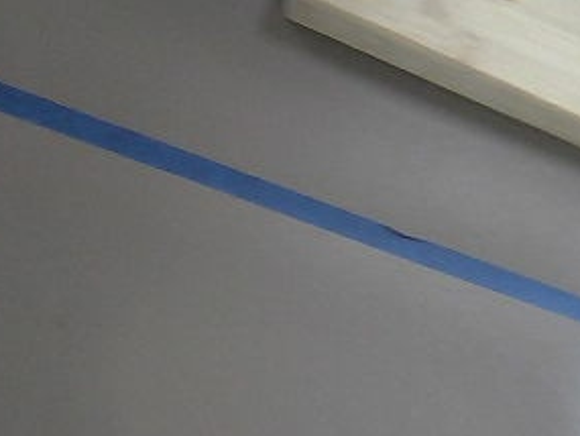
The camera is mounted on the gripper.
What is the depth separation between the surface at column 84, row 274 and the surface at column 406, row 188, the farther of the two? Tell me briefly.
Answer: by 6.4 centimetres
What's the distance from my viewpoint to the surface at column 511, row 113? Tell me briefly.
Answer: Roughly 38.1 centimetres from the viewpoint.
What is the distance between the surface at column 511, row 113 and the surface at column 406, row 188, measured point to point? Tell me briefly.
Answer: About 5.2 centimetres.
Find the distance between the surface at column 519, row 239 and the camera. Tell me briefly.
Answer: About 38.2 centimetres.
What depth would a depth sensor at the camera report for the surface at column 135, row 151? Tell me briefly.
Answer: Estimated at 33.6 centimetres.
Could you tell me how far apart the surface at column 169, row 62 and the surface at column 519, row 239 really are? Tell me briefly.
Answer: Just about 15.4 centimetres.
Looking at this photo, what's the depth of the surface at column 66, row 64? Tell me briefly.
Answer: 33.9 centimetres from the camera.
